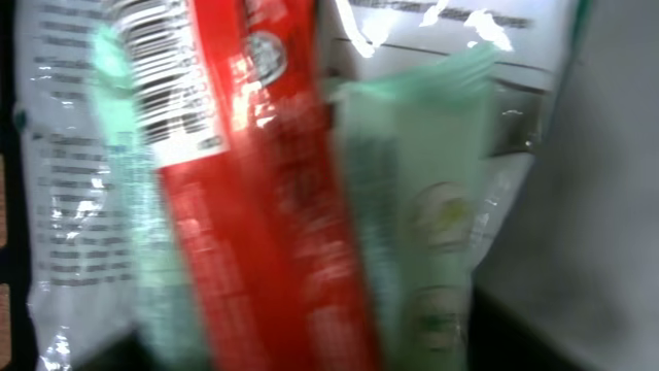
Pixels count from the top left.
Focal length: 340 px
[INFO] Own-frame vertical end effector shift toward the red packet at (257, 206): up
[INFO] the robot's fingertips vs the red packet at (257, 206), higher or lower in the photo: lower
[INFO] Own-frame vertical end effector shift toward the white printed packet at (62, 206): up
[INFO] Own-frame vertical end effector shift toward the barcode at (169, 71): up
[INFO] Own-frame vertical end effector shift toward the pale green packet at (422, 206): up
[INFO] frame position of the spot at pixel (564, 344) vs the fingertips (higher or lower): lower
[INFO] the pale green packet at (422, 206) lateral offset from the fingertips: 2.0 cm to the right
